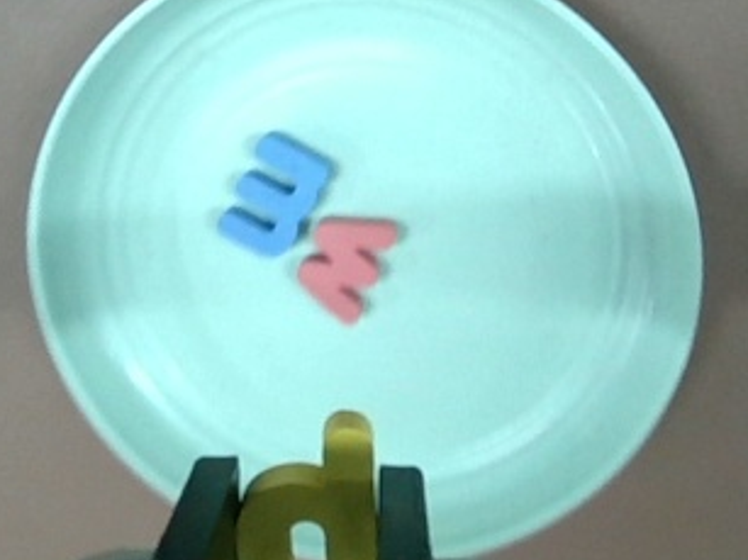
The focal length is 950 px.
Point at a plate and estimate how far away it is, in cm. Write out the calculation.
Location: (512, 359)
Opposite edges: (38, 166), (696, 302)
Size in the image = sqrt((696 - 38)**2 + (302 - 166)**2) = 672 px
True size ~ 19.5 cm
Distance = focal length * true size / size in the image = 950 * 19.5 / 672 = 27.6 cm
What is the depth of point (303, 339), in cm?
31.1
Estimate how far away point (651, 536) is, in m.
0.323
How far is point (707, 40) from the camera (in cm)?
27.3
